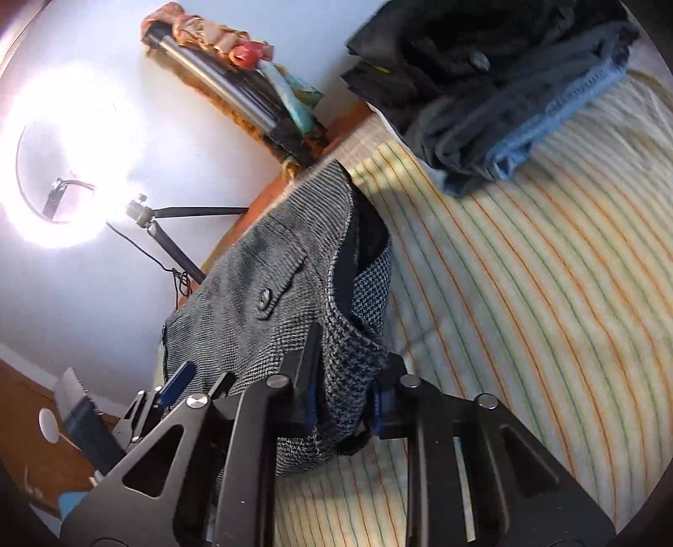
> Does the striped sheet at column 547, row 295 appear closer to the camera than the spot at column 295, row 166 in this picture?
Yes.
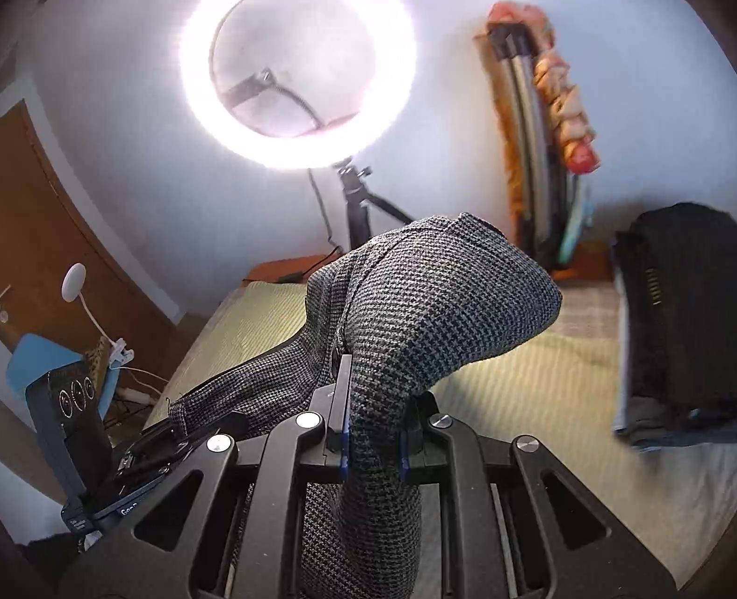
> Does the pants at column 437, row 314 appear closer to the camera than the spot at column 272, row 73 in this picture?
Yes.
